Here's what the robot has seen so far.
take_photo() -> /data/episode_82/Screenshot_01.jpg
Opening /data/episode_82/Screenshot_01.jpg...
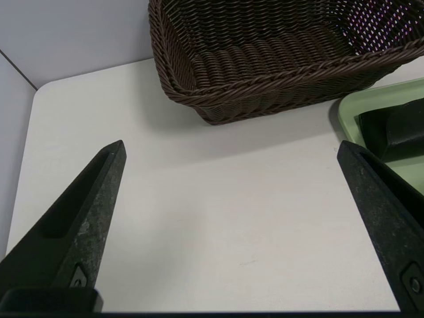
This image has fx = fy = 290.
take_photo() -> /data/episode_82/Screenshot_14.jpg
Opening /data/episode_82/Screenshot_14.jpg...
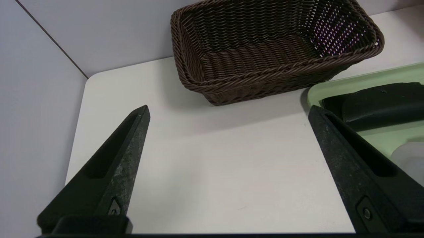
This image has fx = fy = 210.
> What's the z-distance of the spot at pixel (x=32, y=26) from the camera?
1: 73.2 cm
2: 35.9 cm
2
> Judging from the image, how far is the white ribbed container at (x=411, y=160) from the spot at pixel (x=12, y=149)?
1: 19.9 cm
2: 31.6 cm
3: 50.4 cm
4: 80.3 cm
3
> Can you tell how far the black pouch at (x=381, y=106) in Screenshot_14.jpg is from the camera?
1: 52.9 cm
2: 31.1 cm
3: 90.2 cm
2
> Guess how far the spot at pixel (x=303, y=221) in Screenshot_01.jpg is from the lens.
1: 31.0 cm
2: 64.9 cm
1
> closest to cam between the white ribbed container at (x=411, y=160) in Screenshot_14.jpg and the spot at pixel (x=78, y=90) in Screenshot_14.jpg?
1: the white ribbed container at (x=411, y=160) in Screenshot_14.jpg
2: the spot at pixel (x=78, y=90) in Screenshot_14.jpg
1
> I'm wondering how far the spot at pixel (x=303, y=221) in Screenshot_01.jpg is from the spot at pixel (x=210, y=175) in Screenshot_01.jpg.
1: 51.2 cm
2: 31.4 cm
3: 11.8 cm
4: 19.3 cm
3
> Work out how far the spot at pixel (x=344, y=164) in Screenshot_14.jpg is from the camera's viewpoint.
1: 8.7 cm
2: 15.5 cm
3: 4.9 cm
1
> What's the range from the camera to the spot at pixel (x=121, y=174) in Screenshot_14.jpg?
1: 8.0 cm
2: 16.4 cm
1
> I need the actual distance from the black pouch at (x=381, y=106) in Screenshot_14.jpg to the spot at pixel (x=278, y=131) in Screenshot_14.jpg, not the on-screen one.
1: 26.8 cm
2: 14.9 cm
2
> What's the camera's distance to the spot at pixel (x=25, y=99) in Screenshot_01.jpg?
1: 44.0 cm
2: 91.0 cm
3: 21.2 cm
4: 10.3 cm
1
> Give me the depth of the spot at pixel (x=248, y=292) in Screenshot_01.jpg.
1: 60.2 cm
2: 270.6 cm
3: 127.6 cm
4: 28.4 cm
4
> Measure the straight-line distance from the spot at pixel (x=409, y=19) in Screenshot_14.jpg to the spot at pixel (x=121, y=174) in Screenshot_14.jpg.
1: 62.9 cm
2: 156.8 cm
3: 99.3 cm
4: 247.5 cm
1
